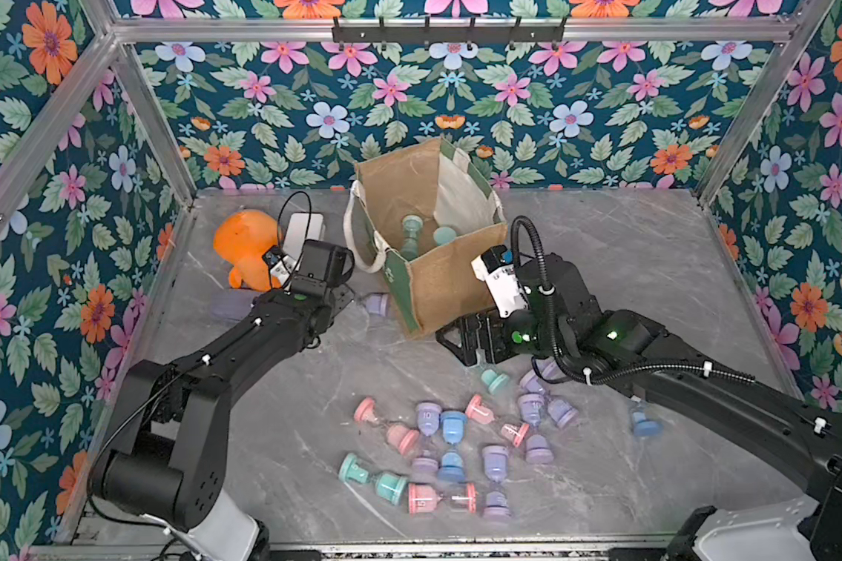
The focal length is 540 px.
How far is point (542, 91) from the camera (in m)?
1.072
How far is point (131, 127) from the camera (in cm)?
106.3
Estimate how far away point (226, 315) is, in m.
0.992
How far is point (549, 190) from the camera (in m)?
1.254
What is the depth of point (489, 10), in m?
0.941
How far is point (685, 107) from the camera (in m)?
1.103
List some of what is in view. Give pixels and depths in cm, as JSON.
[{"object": "teal hourglass near bag", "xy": [412, 223], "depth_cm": 112.3}, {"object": "purple hourglass", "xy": [428, 413], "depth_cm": 87.1}, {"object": "blue hourglass", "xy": [452, 422], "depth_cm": 87.7}, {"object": "black hook rail", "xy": [538, 34], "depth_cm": 93.5}, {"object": "purple hourglass right pair", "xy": [561, 413], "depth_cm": 87.7}]
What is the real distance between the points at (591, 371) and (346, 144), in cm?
76.4
